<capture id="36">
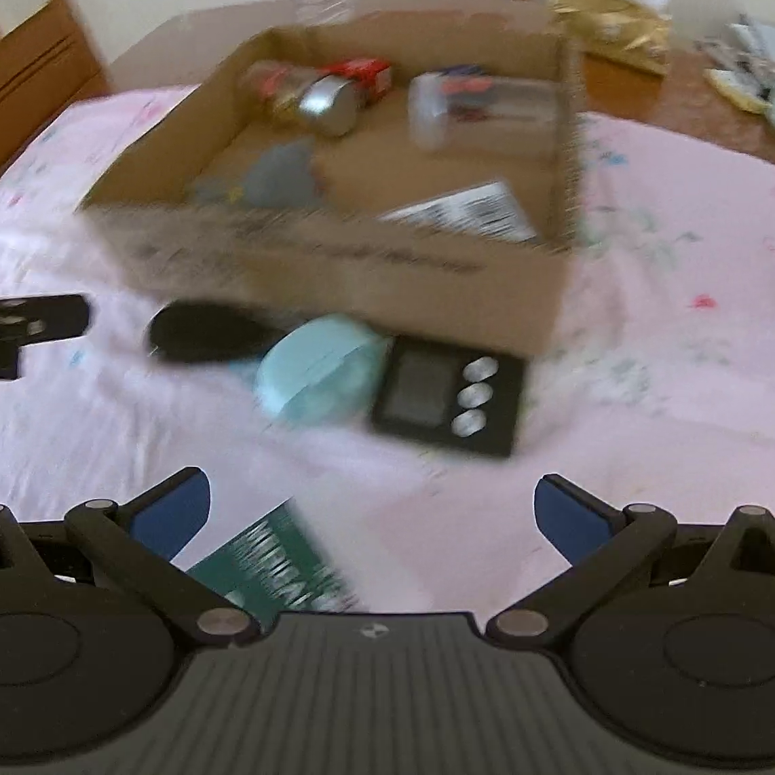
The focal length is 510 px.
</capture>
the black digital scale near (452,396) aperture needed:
67 mm
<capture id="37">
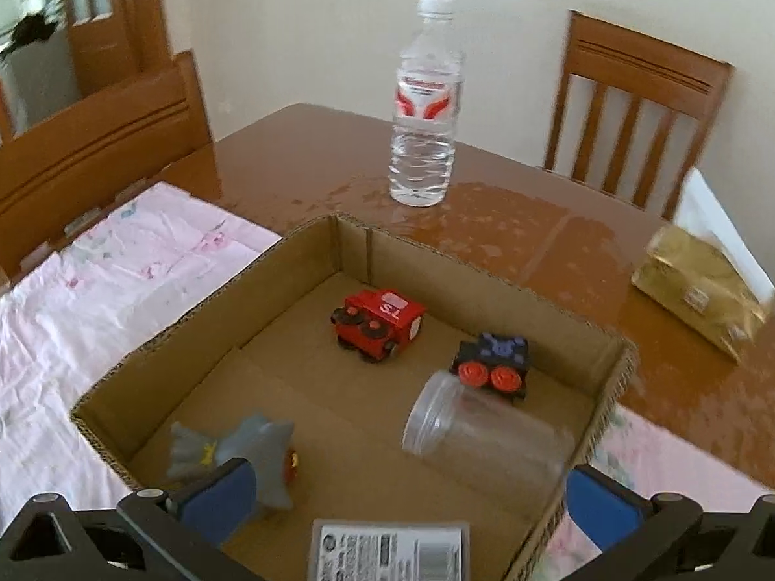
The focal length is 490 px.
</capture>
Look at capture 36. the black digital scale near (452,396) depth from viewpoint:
228 mm
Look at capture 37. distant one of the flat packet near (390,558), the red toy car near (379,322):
The red toy car
